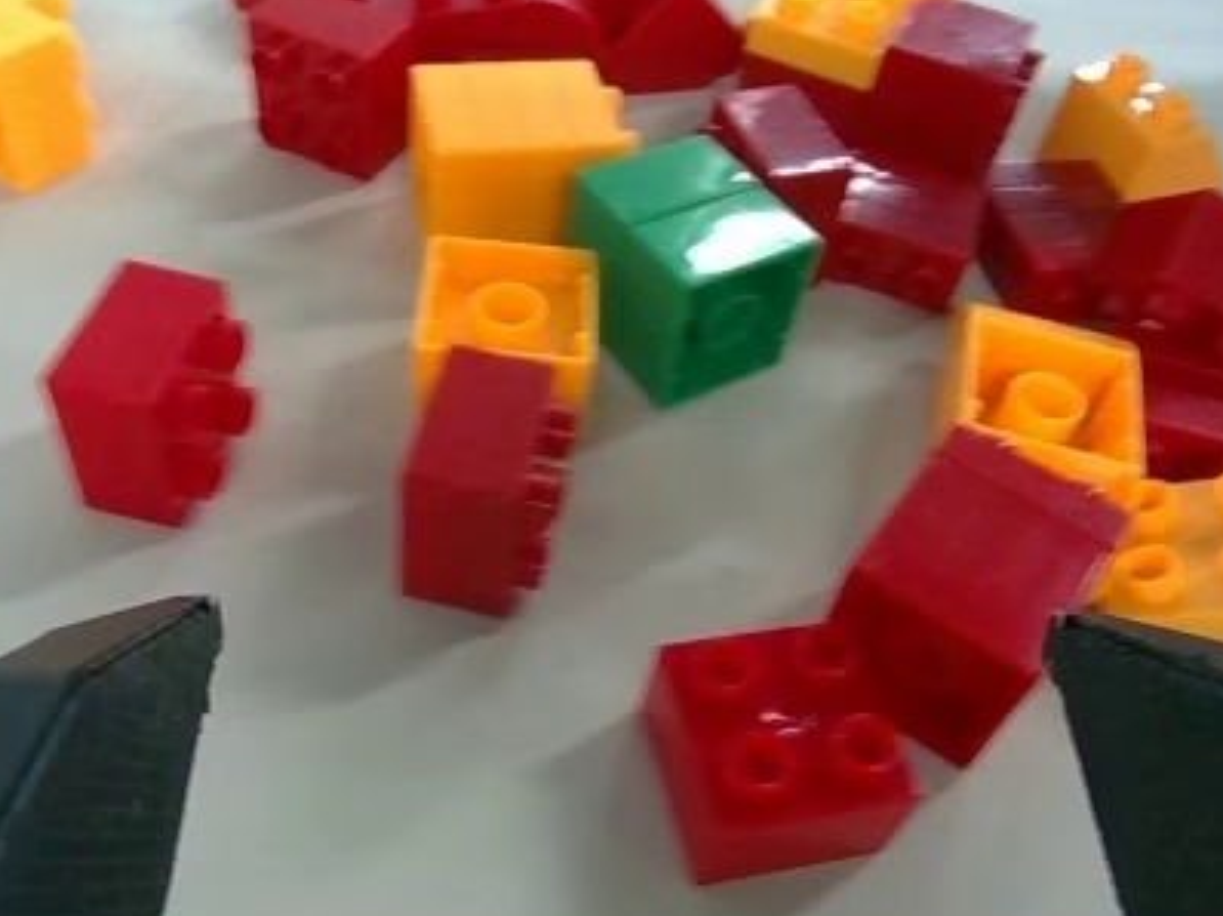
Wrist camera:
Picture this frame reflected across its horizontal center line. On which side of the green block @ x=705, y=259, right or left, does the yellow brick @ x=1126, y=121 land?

right

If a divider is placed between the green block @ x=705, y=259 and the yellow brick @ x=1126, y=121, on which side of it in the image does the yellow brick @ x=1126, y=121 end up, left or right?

right

